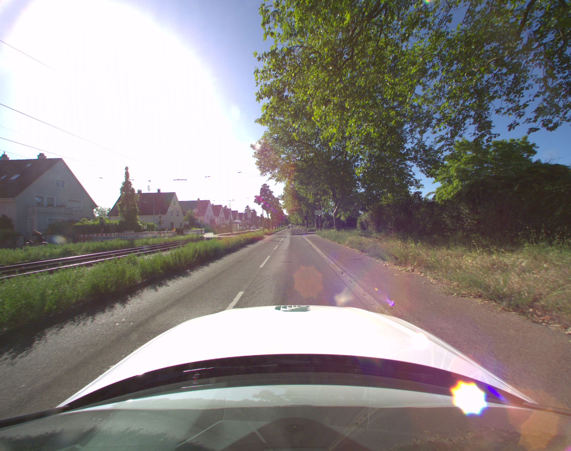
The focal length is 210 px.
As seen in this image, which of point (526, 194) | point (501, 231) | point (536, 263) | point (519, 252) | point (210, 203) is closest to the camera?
point (536, 263)

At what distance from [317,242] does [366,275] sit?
11.4m

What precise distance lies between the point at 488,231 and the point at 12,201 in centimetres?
4302

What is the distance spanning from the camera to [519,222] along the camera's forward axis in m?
9.40

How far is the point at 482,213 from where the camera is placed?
37.0 feet

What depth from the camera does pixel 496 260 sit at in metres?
4.91

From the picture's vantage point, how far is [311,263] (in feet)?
27.8

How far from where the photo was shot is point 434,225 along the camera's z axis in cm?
1502

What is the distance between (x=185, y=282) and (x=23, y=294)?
295cm

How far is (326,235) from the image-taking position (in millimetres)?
20689

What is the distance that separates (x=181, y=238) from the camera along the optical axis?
25.5m

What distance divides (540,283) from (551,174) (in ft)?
31.8

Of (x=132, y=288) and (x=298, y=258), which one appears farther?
(x=298, y=258)

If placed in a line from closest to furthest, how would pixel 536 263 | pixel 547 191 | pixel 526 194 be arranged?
pixel 536 263, pixel 547 191, pixel 526 194

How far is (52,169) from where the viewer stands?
27.5 metres

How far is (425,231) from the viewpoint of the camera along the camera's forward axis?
15.8 metres

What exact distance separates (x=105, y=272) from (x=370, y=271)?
22.8 feet

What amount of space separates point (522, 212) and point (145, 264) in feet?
48.3

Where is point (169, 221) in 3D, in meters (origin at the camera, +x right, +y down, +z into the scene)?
(-30.07, -0.57, 53.72)

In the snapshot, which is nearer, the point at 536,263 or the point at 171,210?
the point at 536,263

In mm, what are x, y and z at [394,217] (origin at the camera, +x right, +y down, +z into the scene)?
(10705, -735, 21789)

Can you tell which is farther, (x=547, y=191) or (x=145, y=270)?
(x=547, y=191)

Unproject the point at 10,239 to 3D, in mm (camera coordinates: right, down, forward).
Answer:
(-25326, 1328, 19414)
